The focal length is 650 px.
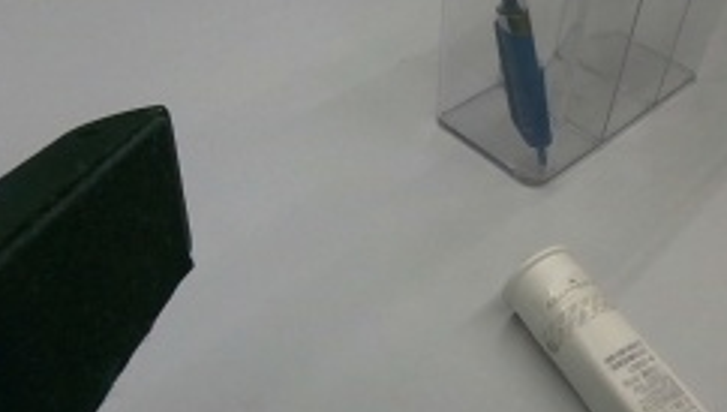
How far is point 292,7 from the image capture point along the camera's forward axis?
35.4cm

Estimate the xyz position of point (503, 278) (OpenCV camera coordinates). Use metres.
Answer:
(0.048, 0.025, 0.221)

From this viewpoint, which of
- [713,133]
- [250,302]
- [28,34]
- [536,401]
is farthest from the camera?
[28,34]

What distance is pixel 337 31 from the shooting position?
0.337 meters

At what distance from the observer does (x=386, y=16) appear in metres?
0.346

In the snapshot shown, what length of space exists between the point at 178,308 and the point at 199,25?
176 mm

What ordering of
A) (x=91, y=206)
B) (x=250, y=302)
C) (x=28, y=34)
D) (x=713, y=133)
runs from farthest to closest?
1. (x=28, y=34)
2. (x=713, y=133)
3. (x=250, y=302)
4. (x=91, y=206)

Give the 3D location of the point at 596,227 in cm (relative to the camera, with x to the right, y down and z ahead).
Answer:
(8.7, 0.8, 23.5)

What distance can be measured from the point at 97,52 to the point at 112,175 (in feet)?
0.916

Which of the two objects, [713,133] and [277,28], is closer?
[713,133]

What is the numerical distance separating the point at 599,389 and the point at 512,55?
0.377ft

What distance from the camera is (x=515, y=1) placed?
208 mm

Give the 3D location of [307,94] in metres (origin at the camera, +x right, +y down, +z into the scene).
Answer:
(-0.024, -0.051, 0.298)

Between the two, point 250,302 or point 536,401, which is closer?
point 536,401

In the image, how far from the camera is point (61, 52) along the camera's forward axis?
1.070 ft

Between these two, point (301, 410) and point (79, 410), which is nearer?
point (79, 410)

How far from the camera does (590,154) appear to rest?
26.4cm

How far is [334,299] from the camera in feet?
0.718

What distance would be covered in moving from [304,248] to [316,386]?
2.12 inches

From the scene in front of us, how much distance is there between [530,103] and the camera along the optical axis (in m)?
0.230

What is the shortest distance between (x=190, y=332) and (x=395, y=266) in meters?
0.068

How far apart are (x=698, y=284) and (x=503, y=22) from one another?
0.372 feet

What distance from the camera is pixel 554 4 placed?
0.648 feet
